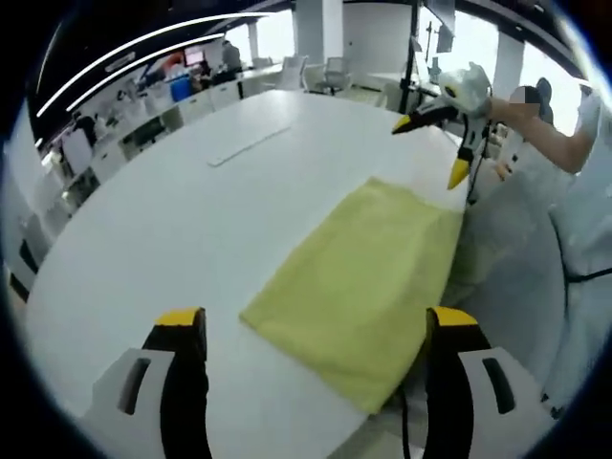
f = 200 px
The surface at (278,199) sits 382 mm from the camera.
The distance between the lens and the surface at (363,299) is 240 mm.
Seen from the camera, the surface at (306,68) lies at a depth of 2643 mm.
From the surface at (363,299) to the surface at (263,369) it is 153 mm.
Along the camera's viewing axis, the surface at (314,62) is 3216 mm out.
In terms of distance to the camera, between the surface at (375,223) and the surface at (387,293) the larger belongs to the surface at (375,223).
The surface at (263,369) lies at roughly 192 mm from the camera.
